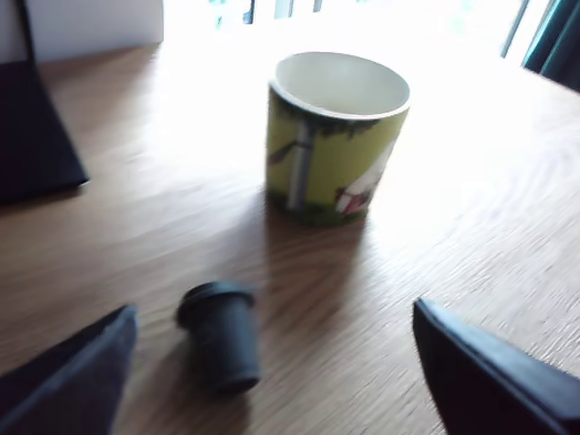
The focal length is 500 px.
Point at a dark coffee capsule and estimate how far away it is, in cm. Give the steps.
Position in the image: (223, 335)
Edge pixels: (213, 281), (222, 394)
Size in pixels = √((222 − 213)² + (394 − 281)²) = 113 px
True size ≈ 4.8 cm
Distance from the camera = focal length × true size ÷ size in pixels = 500 × 4.8 ÷ 113 = 21.2 cm
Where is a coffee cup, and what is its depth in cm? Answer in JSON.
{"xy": [337, 136], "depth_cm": 26.1}
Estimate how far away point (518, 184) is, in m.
0.35
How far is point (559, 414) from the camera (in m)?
0.08
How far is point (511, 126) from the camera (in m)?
0.42
